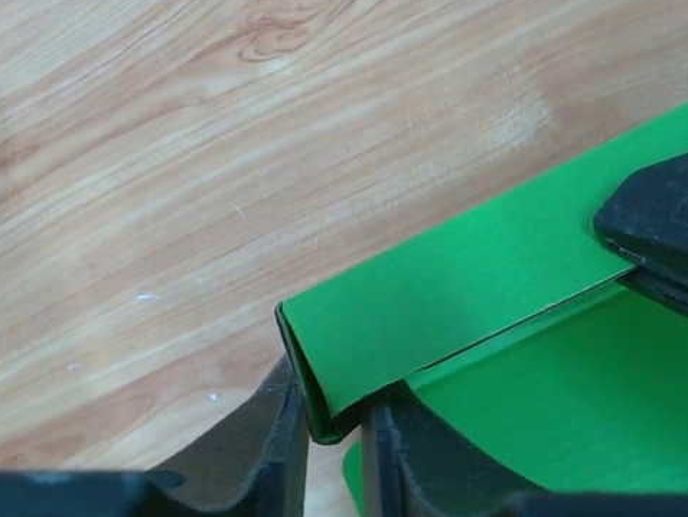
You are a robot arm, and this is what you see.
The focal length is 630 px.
Do I correct left or right to get aligned with the green sheet at pixel (514,257)? Tell me briefly.
=> To center on the green sheet at pixel (514,257), the arm must translate right.
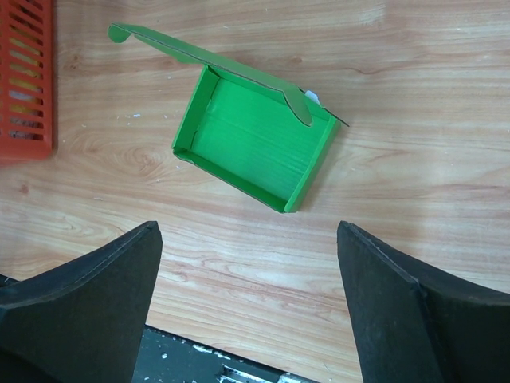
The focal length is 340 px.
Do I correct left or right to get aligned with the box at pixel (255,135)? Tell me briefly.
=> To center on the box at pixel (255,135), the arm must translate right.
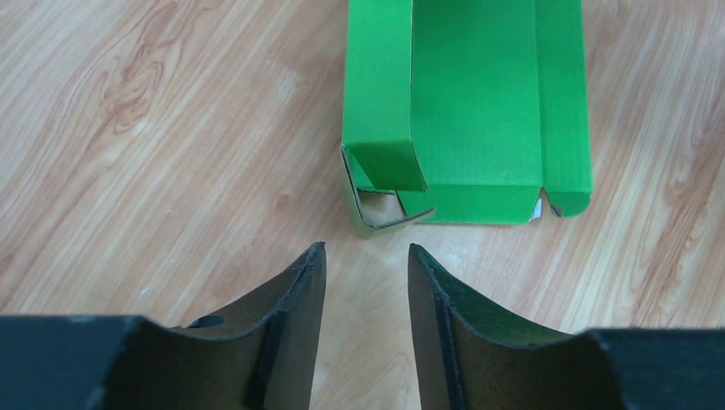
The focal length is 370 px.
Do I correct left or right to get aligned with the paper box at pixel (467,119)? Tell me briefly.
=> To center on the paper box at pixel (467,119), the arm must translate right.
